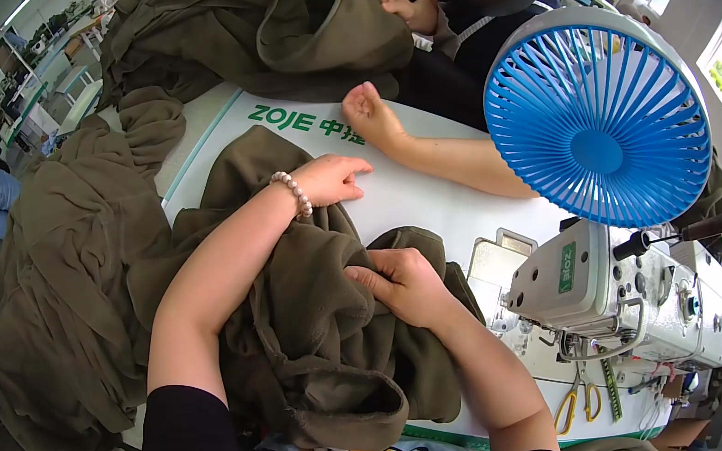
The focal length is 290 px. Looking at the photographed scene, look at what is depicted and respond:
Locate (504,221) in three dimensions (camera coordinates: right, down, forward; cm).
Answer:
(22.2, -0.6, 40.5)

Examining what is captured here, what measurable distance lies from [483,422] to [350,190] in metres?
0.358

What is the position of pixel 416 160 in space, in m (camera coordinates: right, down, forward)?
(0.082, -0.095, 0.406)

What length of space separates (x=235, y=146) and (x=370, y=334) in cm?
31.6

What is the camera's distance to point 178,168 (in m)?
0.427

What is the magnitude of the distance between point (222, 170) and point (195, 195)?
0.111m

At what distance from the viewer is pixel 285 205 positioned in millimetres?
302

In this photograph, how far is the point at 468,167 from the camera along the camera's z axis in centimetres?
39.7

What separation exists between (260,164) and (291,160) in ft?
0.158

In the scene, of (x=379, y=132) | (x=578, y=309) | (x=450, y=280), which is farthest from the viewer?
(x=379, y=132)

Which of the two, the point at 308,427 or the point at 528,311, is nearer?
the point at 308,427

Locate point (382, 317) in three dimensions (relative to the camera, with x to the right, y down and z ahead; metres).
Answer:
(0.021, 0.091, 0.273)

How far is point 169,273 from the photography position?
0.283 metres

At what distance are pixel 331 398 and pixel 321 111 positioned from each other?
1.466 ft

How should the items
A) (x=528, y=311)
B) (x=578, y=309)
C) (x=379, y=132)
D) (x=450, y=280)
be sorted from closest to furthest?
(x=578, y=309) < (x=528, y=311) < (x=450, y=280) < (x=379, y=132)

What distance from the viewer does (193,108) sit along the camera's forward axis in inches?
18.91

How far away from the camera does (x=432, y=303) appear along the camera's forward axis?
262mm

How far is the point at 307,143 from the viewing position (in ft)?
1.468

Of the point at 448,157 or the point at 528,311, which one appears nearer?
the point at 528,311

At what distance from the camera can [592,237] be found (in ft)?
0.559

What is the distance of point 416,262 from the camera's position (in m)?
0.275

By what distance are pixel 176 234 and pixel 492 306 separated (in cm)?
46.5
